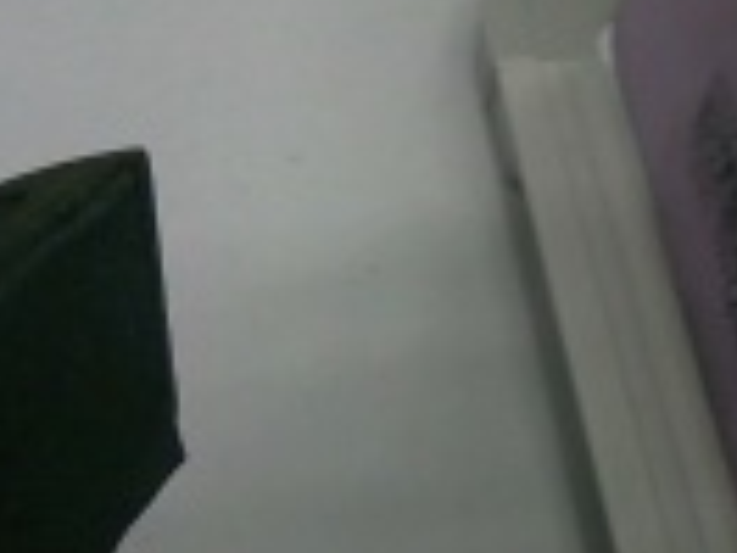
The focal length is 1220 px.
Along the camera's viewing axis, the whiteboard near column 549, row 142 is 6.7 in out.
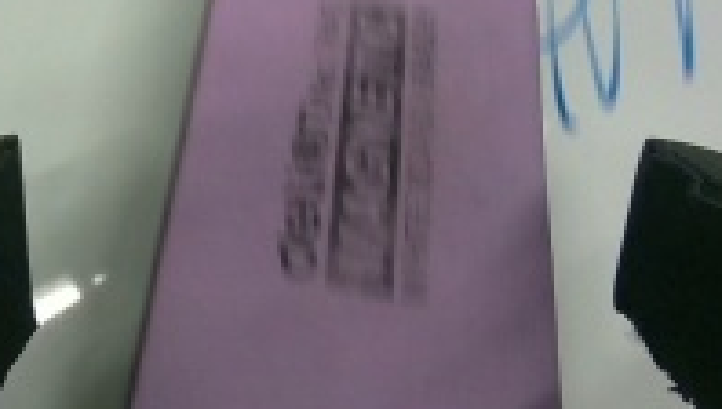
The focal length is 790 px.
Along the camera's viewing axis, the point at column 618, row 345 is 5.4 in out.
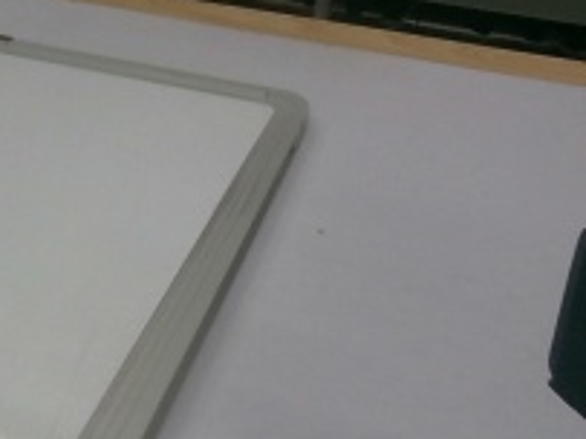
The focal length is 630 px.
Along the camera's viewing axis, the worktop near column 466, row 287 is 9.8 in out.
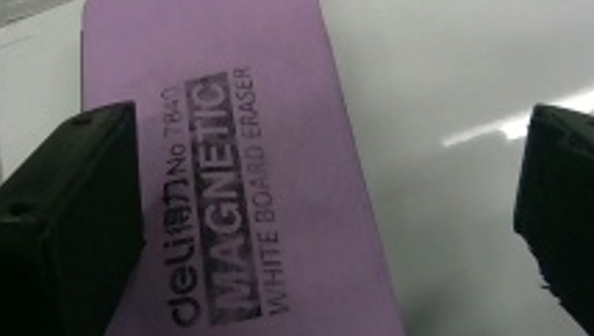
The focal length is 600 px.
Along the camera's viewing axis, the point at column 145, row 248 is 3.6 in out.
